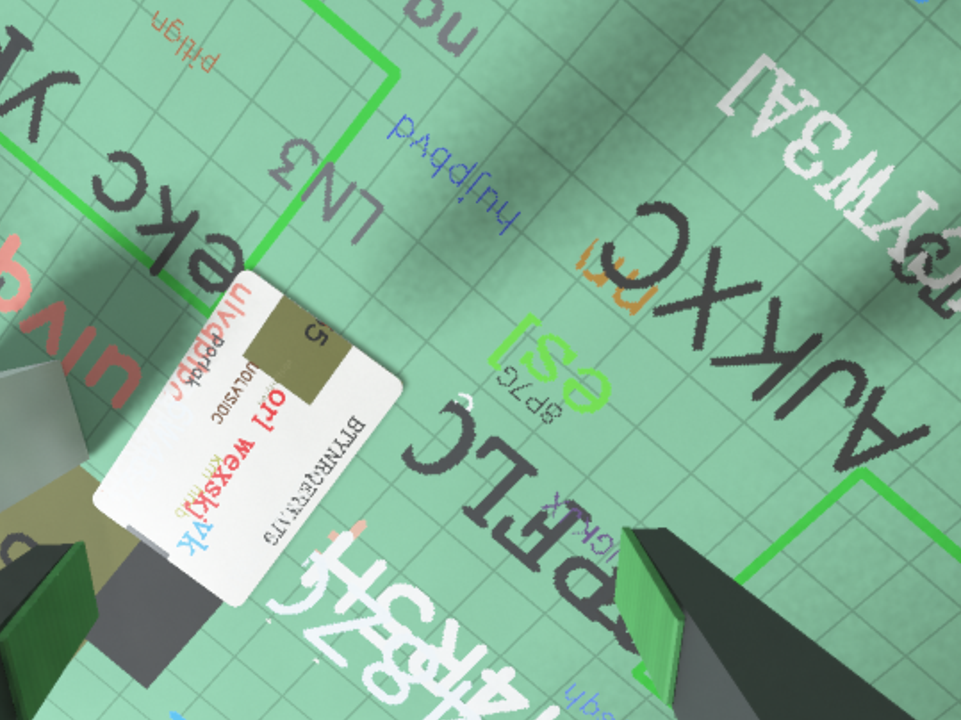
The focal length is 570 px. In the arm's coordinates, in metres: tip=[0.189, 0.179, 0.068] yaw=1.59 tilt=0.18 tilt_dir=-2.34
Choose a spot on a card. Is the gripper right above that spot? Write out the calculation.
Card: pixel (245, 439)
Where the gripper would land: (389, 476)
Offset right in the image ≈ -0.040 m
Offset up in the image ≈ 0.010 m
Image right, in the arm's axes = (cos(yaw), sin(yaw)) = (cos(1.59), sin(1.59)) = (-0.019, 1.000)
Image up, in the arm's axes = (-sin(yaw), cos(yaw)) = (-1.000, -0.019)
Move = offset right · image right + offset up · image up = -0.040 · (-0.019, 1.000) + 0.010 · (-1.000, -0.019) = (-0.009, -0.040) m
Target = tip + move = (0.189, 0.179) + (-0.009, -0.040) = (0.180, 0.139) m
Length of the move = √((-0.009)² + (-0.040)²) = 0.041 m
Lined up (within 0.02 m)? 0.041 ≥ 0.02, so no
